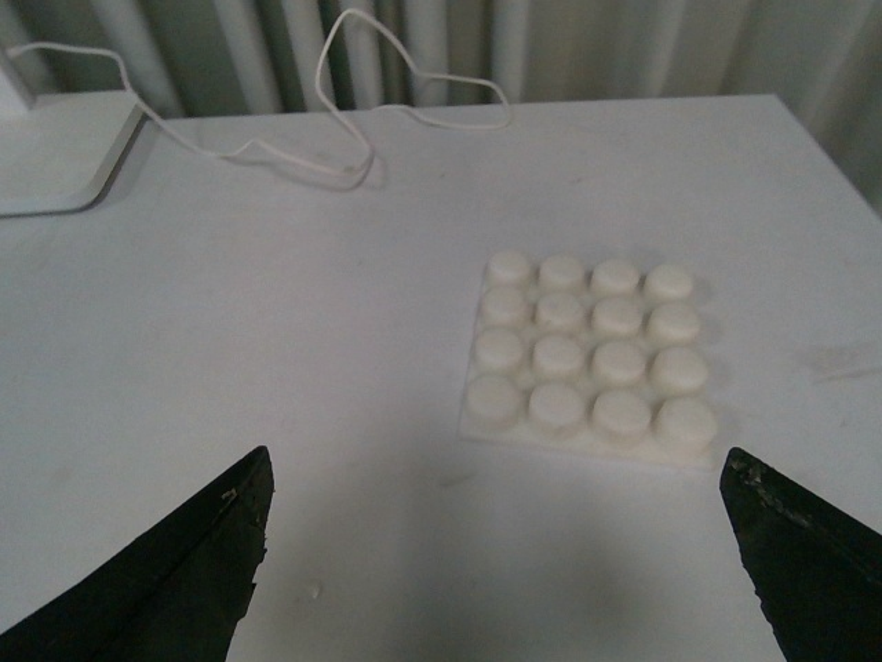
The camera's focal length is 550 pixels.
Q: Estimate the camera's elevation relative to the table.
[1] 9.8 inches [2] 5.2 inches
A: [1] 9.8 inches
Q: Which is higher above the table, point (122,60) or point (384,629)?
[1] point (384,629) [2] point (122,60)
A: [2] point (122,60)
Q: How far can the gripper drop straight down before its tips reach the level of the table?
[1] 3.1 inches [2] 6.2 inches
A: [2] 6.2 inches
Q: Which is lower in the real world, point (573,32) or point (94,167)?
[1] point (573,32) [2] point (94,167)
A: [2] point (94,167)
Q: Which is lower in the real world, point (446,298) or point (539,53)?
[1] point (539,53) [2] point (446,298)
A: [2] point (446,298)
